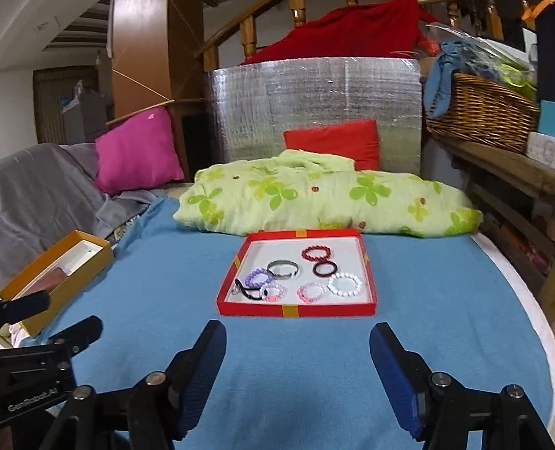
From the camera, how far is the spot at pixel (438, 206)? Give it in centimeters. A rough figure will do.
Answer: 62cm
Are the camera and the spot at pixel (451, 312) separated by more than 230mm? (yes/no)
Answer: yes
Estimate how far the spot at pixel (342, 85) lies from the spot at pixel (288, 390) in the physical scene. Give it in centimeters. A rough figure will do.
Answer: 117cm
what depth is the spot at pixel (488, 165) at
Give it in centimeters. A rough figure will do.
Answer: 58cm
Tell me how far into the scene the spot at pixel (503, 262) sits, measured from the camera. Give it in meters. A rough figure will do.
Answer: 0.49m
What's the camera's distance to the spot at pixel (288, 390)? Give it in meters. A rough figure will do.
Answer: 0.31m
